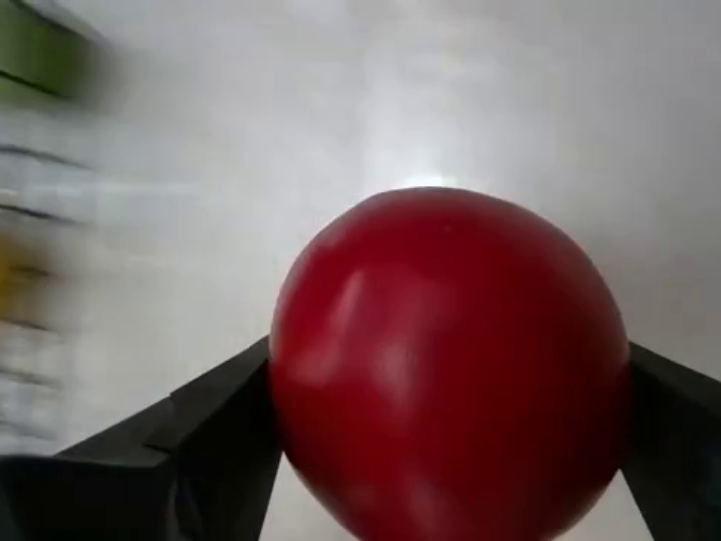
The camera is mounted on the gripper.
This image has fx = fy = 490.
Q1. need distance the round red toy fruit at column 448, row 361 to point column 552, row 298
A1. around 1.8 centimeters

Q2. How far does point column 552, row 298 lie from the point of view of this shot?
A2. around 6.7 centimeters

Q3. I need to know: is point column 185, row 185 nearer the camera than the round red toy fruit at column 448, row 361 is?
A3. no

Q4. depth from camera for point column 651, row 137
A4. around 16.8 centimeters

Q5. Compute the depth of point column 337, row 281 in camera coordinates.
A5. around 7.2 centimeters

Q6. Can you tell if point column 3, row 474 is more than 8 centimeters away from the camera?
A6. no

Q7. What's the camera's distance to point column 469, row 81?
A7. around 19.0 centimeters

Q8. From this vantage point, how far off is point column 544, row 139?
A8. around 18.1 centimeters

